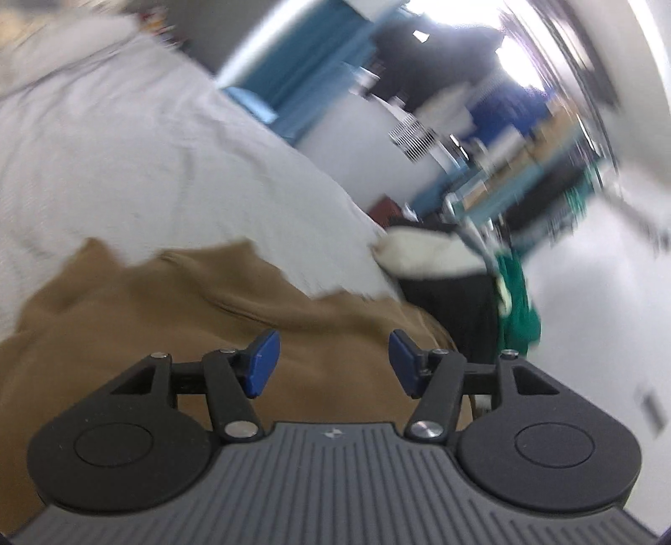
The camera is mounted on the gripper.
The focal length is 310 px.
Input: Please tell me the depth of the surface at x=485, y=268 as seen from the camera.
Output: roughly 722 millimetres
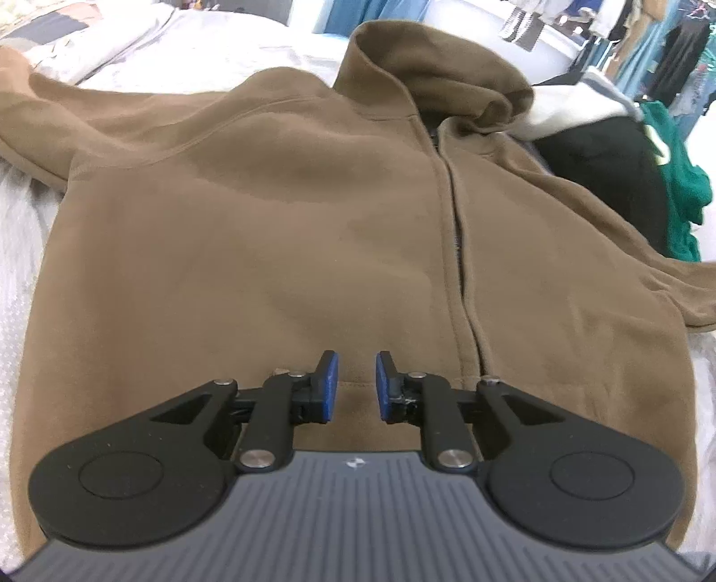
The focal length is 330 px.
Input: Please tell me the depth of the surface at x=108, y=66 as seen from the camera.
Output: roughly 415 millimetres
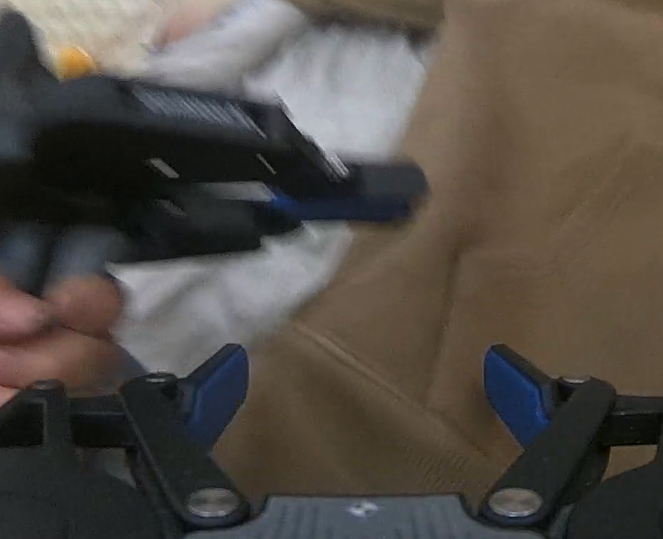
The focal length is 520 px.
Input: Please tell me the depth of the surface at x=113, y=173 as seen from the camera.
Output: roughly 150 millimetres
